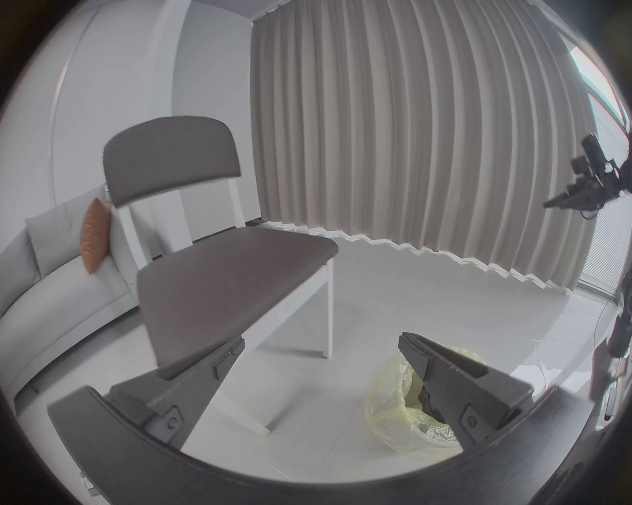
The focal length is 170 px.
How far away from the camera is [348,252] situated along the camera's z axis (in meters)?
1.399

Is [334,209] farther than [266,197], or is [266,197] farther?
[266,197]

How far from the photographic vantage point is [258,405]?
1.410 ft

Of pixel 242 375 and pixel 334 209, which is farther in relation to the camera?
pixel 334 209

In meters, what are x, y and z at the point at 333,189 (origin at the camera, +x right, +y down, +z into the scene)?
(0.176, -0.585, 1.514)

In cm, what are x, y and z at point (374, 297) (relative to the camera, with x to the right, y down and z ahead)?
(32.5, 24.4, 89.1)

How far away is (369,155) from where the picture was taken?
4.026ft

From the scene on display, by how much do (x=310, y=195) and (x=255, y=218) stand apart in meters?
0.814

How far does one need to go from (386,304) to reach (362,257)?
519mm

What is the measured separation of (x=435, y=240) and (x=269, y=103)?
211.2 centimetres

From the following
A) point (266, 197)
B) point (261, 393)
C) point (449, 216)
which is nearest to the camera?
point (261, 393)

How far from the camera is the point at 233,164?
474 millimetres

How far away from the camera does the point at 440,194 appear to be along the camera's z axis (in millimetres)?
1047

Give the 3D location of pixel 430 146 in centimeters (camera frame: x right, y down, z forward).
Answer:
(80.2, -74.2, 92.3)

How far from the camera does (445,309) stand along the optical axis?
29.06 inches

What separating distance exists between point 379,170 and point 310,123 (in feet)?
2.524

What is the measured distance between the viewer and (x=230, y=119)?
54.75 inches

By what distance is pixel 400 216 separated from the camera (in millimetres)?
1272

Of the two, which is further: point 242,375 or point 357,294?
point 357,294

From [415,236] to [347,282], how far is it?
75.2 centimetres

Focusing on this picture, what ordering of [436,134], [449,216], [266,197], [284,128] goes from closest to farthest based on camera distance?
1. [436,134]
2. [449,216]
3. [284,128]
4. [266,197]

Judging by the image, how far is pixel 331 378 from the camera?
51.8 cm

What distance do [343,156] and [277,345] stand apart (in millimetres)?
1463
